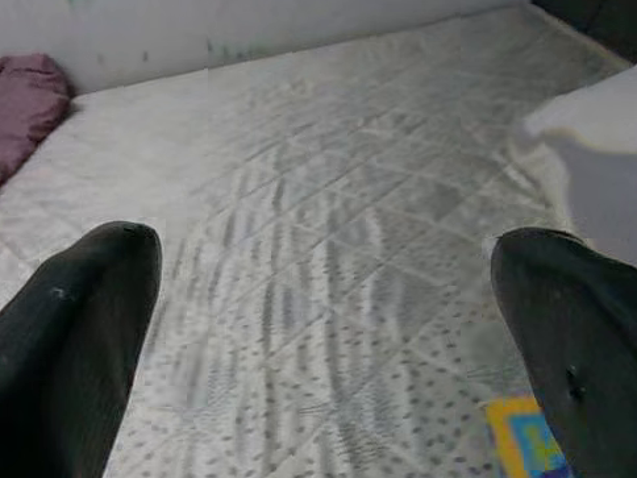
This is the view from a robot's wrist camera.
**So how far away from us is pixel [610, 142] in this picture? Measure in cm. Roughly is fine.**
56 centimetres

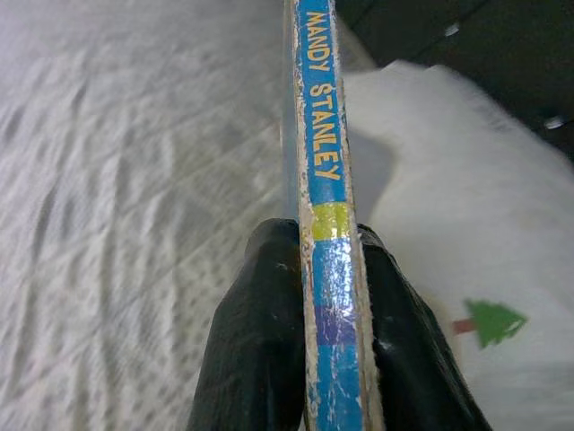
**So how far away from us is pixel [552, 288] in this picture? Measure in cm. Roughly is fine.**
32 centimetres

